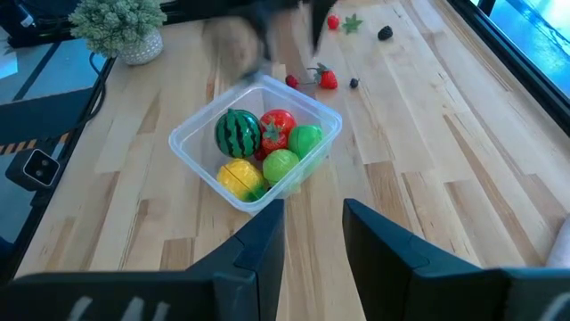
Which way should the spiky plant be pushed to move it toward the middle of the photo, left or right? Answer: right
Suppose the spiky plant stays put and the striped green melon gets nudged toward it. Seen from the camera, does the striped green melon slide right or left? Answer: left
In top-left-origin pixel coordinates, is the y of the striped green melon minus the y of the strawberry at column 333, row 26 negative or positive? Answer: positive
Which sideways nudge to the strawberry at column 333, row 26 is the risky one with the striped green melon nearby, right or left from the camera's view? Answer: left
